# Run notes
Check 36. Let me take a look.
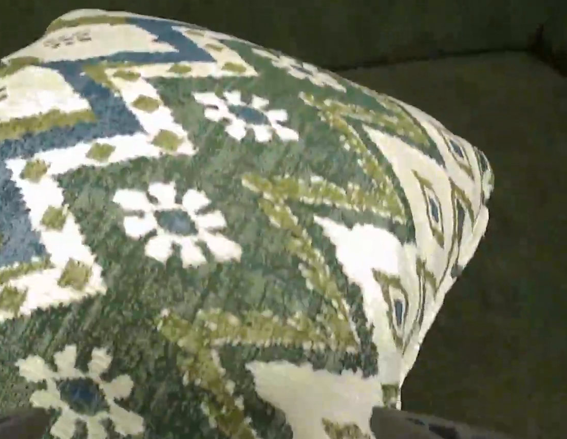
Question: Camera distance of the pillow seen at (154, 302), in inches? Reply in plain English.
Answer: 7.9 in from the camera.

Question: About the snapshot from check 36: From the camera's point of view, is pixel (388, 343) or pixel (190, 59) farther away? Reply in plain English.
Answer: Pixel (190, 59), by depth.

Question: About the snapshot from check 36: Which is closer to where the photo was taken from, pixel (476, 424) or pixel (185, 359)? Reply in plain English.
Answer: I'd say pixel (185, 359).

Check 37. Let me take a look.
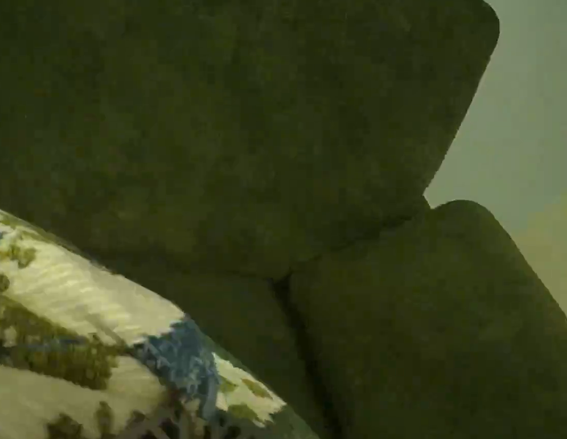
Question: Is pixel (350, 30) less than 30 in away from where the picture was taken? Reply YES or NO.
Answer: YES

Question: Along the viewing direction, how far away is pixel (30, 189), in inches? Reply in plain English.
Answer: Somewhere near 19.9 in.

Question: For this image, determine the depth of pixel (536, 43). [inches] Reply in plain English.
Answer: 44.7 in or so.

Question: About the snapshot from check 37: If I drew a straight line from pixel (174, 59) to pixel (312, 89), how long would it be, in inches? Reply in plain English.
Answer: approx 6.4 in

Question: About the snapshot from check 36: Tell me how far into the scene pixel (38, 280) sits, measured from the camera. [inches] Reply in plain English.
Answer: Estimated at 8.0 in.

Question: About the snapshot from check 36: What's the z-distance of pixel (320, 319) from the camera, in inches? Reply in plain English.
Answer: The depth is 8.6 in.

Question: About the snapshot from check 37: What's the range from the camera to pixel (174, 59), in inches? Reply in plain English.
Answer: Close to 20.1 in.

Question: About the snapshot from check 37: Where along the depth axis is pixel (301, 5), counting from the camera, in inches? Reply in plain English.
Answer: The camera is 21.7 in from pixel (301, 5).

